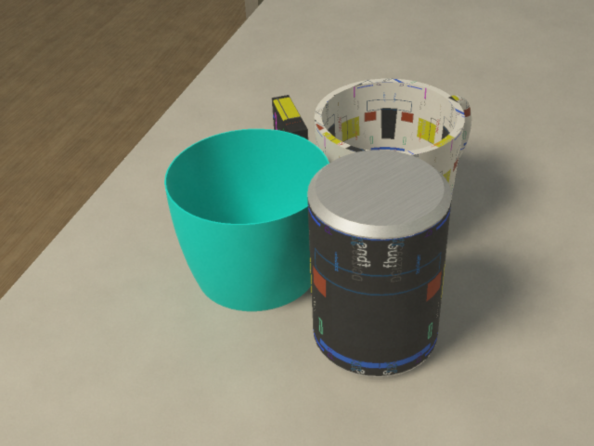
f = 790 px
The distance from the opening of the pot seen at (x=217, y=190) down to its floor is 7.1 centimetres.
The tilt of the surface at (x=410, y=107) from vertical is 3 deg.
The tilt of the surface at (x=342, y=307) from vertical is 0 deg.
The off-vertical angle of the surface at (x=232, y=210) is 11 deg.
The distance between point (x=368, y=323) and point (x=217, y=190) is 16.6 centimetres.
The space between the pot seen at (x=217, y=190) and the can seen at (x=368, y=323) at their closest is 0.9 centimetres.
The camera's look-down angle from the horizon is 39 deg.
